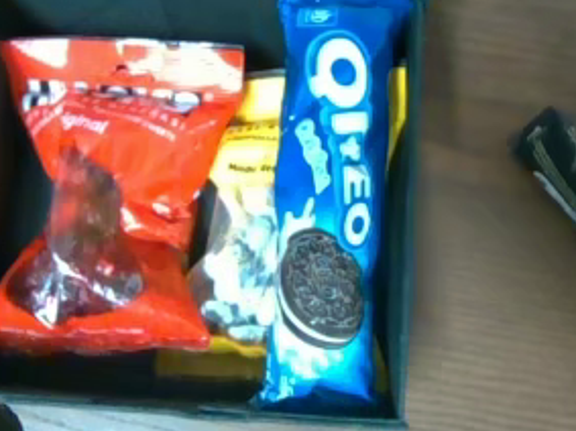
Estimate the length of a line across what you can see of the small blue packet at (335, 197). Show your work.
True size ≈ 4.5 cm
Opposite edges: (275, 194), (382, 200)
Size in pixels = √((382 − 275)² + (200 − 194)²) = 107 px
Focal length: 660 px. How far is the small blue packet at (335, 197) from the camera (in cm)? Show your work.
Depth = focal length × true size / size in pixels = 660 × 4.5 / 107 = 27.8 cm
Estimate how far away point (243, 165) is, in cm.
29.2
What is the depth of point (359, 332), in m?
0.254
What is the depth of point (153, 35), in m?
0.324
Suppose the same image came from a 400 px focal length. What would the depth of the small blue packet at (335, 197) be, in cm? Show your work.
Depth = focal length × true size / size in pixels = 400 × 4.5 / 107 = 16.8 cm
